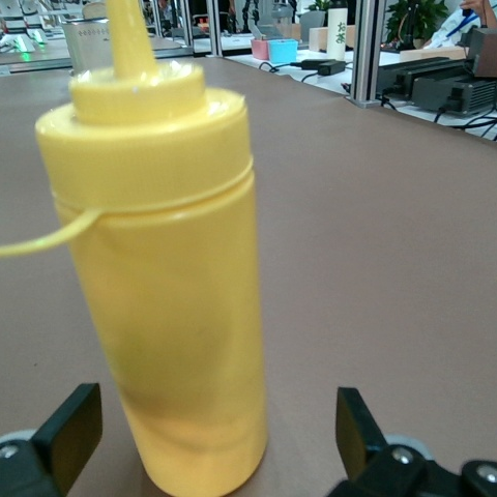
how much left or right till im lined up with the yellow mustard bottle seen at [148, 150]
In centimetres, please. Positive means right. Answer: -1.3
